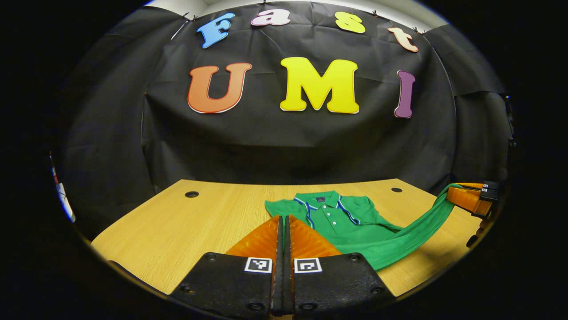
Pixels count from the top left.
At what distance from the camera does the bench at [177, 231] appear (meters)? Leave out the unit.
0.231
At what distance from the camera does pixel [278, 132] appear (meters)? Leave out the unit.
0.543
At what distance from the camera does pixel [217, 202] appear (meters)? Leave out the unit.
0.394
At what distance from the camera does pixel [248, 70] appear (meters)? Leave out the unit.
0.483
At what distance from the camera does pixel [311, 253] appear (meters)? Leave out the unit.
0.075
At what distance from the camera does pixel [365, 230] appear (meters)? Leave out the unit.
0.258
